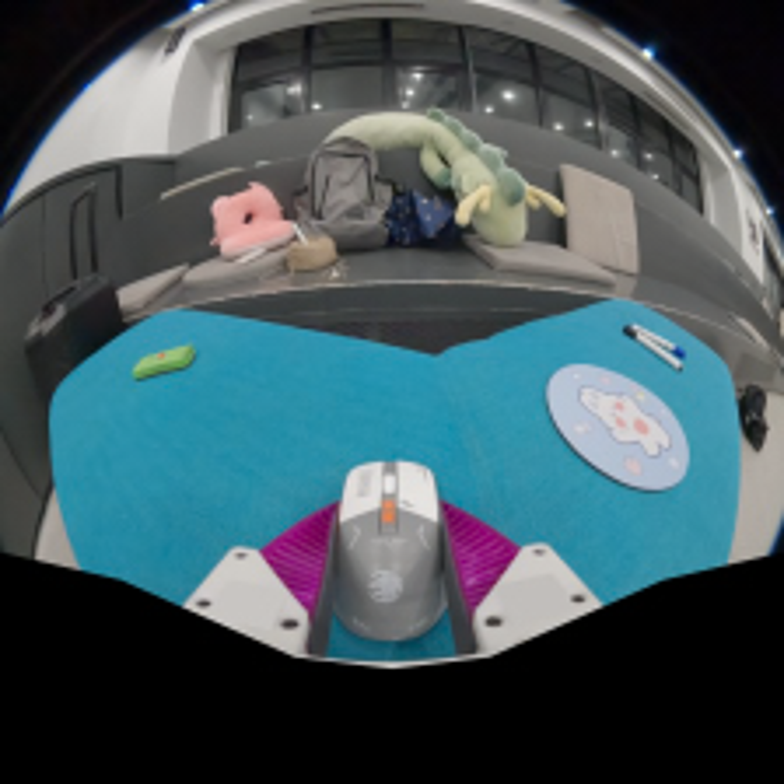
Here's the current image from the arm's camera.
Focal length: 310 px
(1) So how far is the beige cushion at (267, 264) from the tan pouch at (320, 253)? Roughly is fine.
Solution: Approximately 161 mm.
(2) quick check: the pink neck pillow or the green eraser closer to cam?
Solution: The green eraser.
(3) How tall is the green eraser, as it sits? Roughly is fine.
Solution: Approximately 24 mm.
